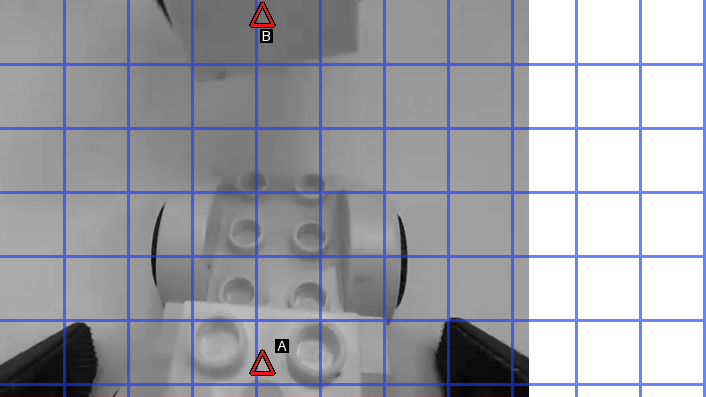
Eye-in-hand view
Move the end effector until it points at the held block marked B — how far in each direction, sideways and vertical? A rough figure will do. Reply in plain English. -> Lining up the fingers on the held block marked B means moving them 1 mm left and 73 mm up.
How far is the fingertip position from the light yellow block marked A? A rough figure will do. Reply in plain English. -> Distance from the claw tips to the light yellow block marked A is estimated at 31 mm.
